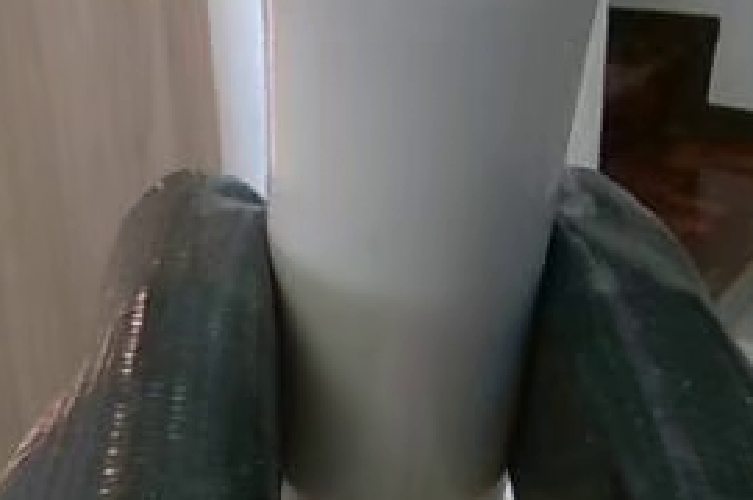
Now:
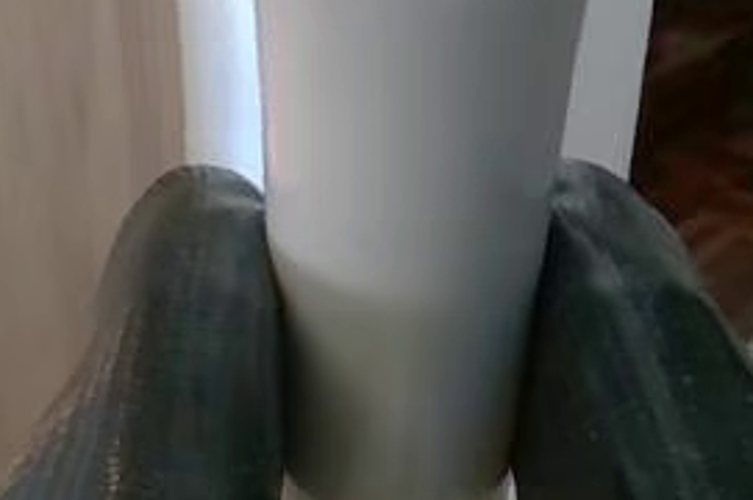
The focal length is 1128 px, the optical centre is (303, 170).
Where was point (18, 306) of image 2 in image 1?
[96, 321]
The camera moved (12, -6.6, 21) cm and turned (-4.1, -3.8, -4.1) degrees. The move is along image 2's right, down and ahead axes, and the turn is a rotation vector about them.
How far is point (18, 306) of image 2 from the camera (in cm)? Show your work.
In image 1: (96, 321)
Lens distortion: small
With the camera's turn undone = (96, 321) rotated by (4.1, 3.8, 4.1) degrees = (166, 226)
Shift in x = 166 - 18 = 148 px
Pixels from centre = 166 - 303 = -137 px
Depth = (focal length * move right - pixels from centre * move ahead) / shift = (1128 * 12 - (-137) * 21) / 148 = (13536 - (-2877)) / 148 = 16413 / 148 = 110.9 cm
